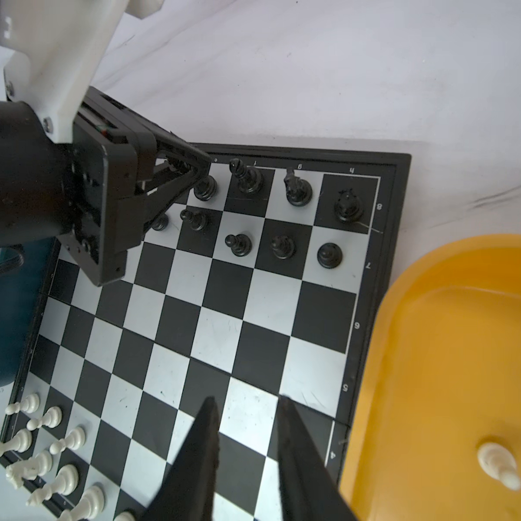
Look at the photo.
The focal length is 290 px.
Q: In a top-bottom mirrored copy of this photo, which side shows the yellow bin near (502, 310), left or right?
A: right
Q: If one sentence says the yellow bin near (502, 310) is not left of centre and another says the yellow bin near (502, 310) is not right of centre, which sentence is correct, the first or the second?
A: the first
